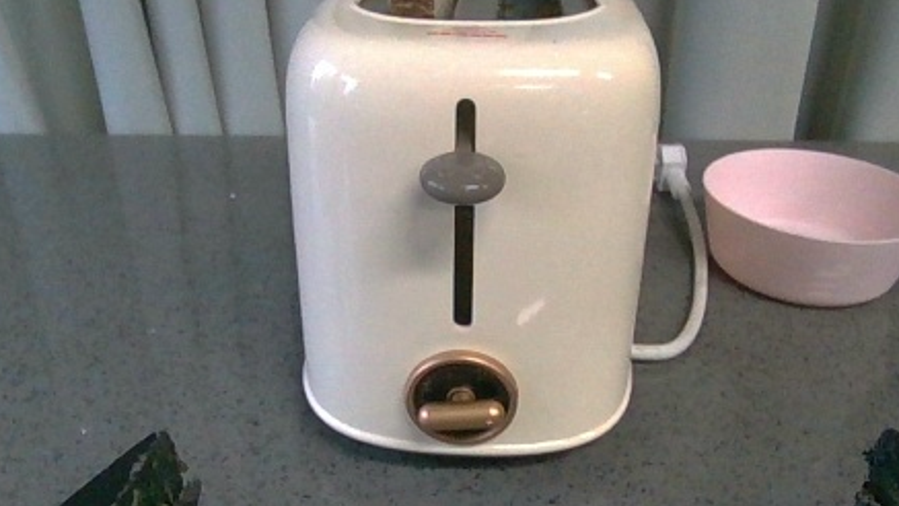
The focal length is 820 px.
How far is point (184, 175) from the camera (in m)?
0.559
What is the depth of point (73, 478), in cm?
30.8
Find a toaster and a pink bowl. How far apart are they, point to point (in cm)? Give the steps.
Toaster: at (472, 151), depth: about 24.3 cm
Pink bowl: at (815, 212), depth: about 48.3 cm
Offset across the image: about 21.3 cm
Depth offset = 48.3 - 24.3 = 24.0 cm
Distance = sqrt(offset across the image^2 + depth offset^2) = sqrt(21.3^2 + 24.0^2) = 32.1 cm
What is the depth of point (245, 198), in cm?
52.6
